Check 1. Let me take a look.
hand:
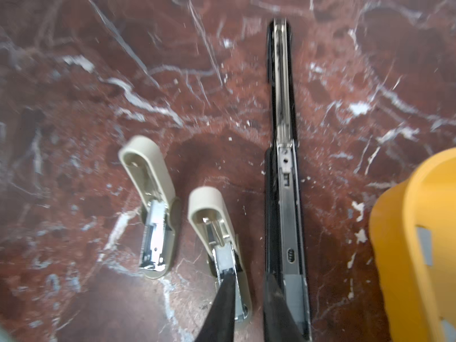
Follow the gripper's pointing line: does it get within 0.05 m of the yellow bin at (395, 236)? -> No
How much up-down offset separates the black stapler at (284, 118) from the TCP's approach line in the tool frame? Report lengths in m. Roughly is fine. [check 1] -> The black stapler at (284, 118) is 0.05 m up.
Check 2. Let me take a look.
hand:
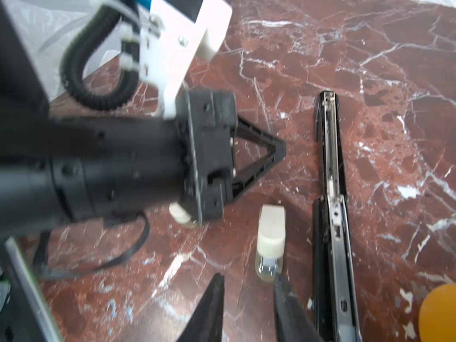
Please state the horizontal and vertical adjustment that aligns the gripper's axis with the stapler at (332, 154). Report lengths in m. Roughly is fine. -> Move the gripper 0.10 m right and 0.01 m up.
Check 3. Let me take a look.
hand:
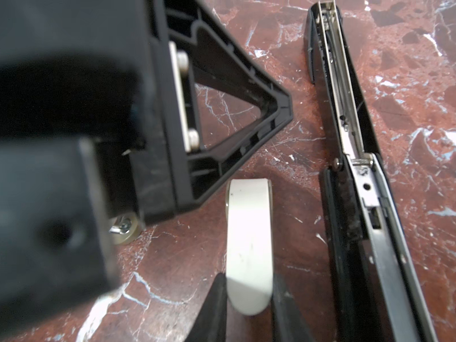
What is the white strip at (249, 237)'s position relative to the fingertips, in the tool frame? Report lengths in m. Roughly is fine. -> It needs 0.00 m right, 0.02 m up and 0.00 m forward.
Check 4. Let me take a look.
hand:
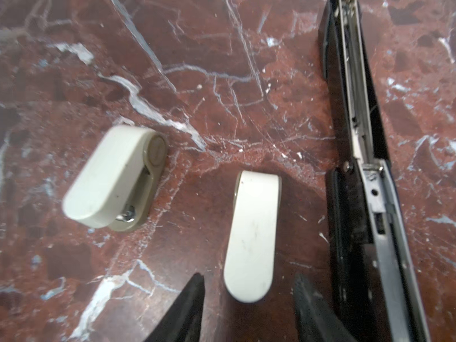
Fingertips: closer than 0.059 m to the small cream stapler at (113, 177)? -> No
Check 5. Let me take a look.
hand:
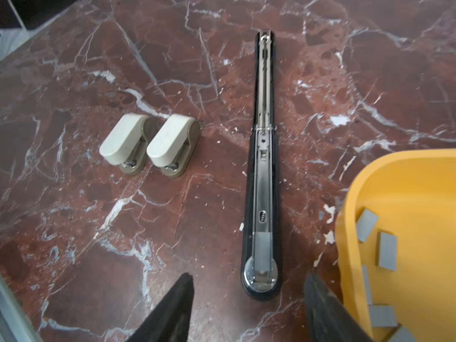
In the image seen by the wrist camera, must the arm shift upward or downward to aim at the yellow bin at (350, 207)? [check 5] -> Up in the wrist-cam view.
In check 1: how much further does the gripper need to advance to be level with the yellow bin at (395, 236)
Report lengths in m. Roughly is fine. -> It's 0.03 m.
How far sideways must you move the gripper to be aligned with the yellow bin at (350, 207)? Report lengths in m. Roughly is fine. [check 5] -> It comes to 0.07 m right.
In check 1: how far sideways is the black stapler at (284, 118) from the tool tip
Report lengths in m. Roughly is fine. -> Roughly 0.04 m right.
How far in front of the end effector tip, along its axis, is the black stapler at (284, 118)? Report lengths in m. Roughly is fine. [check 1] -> 0.12 m forward.
